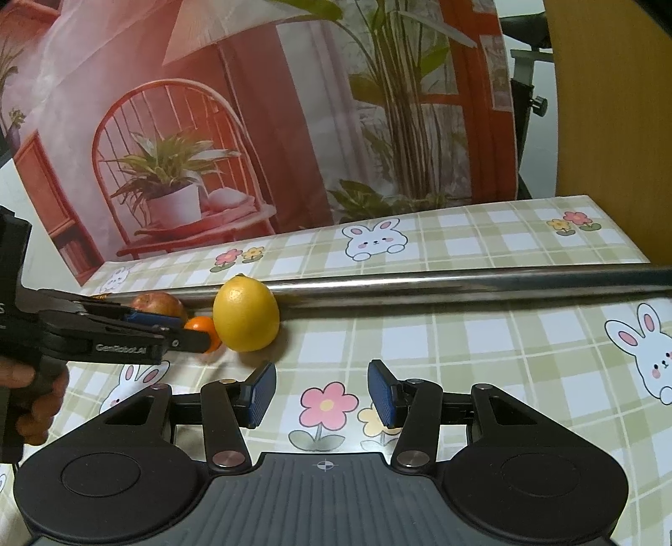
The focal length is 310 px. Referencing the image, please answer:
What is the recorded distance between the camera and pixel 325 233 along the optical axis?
41.2cm

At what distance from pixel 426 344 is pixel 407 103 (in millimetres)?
451

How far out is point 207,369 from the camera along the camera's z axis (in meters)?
0.271

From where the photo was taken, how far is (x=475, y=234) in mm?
324

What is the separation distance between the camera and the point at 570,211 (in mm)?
312

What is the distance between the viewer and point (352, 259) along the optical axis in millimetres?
347

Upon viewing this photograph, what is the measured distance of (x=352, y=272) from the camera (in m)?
0.328

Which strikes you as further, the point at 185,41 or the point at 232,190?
the point at 232,190

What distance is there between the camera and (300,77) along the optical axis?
1.500ft

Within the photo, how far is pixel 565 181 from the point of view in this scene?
14.13 inches

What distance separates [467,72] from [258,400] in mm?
598

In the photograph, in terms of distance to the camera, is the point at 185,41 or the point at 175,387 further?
the point at 185,41

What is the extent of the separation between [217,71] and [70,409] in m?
0.592

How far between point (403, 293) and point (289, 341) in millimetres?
106

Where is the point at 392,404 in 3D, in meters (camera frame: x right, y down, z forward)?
(0.022, 0.035, 0.094)

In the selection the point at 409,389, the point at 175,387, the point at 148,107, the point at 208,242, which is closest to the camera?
the point at 409,389

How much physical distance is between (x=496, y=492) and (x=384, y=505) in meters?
0.021

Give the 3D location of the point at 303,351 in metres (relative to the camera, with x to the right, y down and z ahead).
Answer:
(-0.017, 0.047, 0.258)

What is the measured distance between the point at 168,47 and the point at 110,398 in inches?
23.76

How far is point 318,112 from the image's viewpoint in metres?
0.502

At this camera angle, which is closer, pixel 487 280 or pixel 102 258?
pixel 487 280

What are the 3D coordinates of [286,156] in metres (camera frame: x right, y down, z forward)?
(-0.072, -0.266, 0.563)

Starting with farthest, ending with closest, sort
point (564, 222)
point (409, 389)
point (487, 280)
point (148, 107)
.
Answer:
point (148, 107), point (564, 222), point (487, 280), point (409, 389)
